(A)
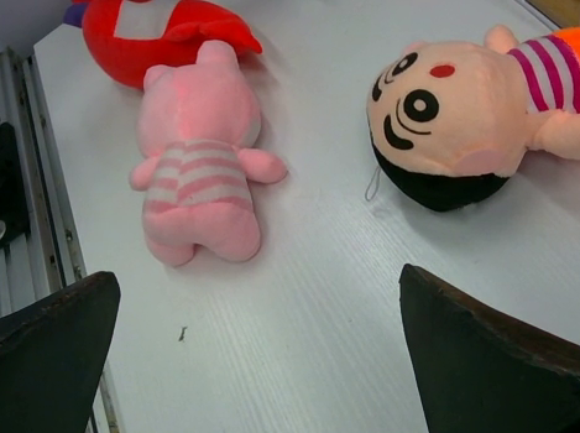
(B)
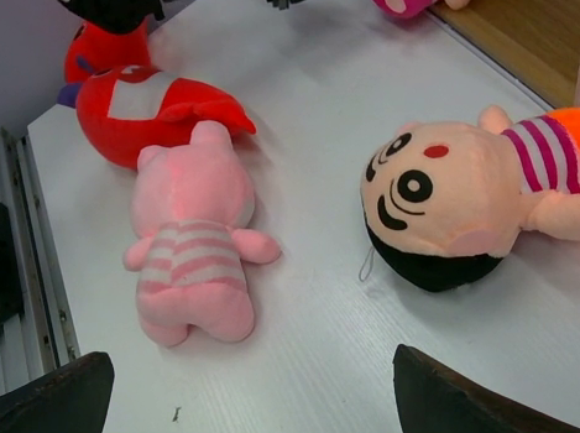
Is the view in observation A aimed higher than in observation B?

no

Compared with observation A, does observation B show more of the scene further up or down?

up

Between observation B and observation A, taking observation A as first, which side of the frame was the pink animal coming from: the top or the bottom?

the top

